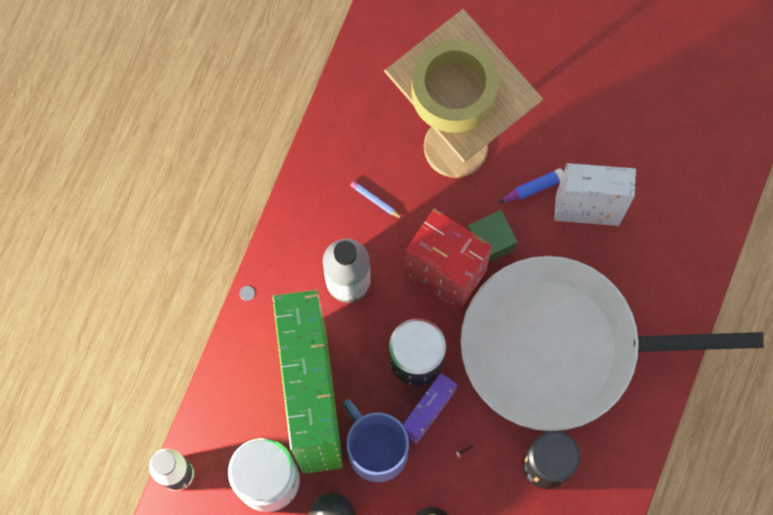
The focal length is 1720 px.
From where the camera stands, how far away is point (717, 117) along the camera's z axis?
2.438 m

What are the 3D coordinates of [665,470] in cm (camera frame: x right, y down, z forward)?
(49.1, 37.5, 302.0)

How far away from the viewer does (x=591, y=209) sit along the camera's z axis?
232.9 cm

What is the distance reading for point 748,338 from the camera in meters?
2.293

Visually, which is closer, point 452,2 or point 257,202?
point 452,2

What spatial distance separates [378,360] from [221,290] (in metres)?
0.793

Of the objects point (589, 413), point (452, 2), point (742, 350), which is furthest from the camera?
point (742, 350)

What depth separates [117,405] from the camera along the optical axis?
305.0cm

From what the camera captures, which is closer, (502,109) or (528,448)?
(502,109)

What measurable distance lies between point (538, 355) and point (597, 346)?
83 millimetres

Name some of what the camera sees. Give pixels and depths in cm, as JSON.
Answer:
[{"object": "pan", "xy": [561, 343], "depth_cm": 236.2}]

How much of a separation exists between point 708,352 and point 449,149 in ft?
2.860

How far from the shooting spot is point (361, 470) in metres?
2.227

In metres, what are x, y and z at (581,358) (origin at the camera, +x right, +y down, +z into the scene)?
(0.268, 0.139, 2.357)

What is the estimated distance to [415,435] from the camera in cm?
227.1

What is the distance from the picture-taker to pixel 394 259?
2393mm

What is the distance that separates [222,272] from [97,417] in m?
0.341

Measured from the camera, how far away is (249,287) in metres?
2.383
